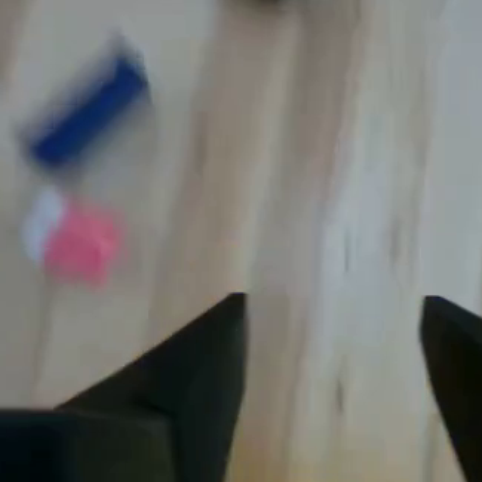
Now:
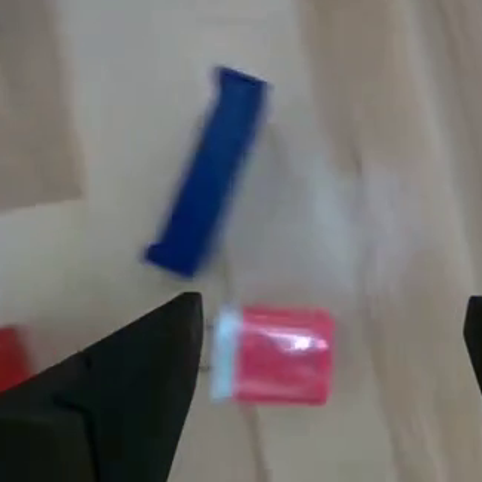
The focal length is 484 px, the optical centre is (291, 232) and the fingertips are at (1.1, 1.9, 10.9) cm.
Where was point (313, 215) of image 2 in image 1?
[155, 171]
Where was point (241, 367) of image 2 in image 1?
[51, 239]
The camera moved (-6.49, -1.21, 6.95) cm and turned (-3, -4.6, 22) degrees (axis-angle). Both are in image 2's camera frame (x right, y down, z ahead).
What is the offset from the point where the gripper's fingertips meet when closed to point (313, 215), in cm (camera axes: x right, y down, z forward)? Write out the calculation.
Same point in image 1: (155, 171)
Lens distortion: small
Without the rotation = (155, 171) rotated by (3, 4.6, -22) degrees = (177, 195)
Parallax in x = 177 - 313 = -136 px
Pixels from centre = 177 - 291 = -114 px
Depth = (focal length * move right - pixels from centre * move ahead) / parallax = (484 * (-6.49) - (-114) * 6.95) / (-136) = (-3141.16 - (-792.3)) / (-136) = -2348.86 / (-136) = 17.3 cm
Right of the camera = (x - centre x) * depth / focal length = (313 - 291) * 17.3 / 484 = 0.8 cm
Down from the camera = (y - centre y) * depth / focal length = (215 - 232) * 17.3 / 484 = -0.6 cm
From the fingertips = (right, down, depth) - fingertips = (0.8, -0.6, 17.3) - (1.1, 1.9, 10.9) = (-0.3, -2.5, 6.4) cm
Between the fingers? no
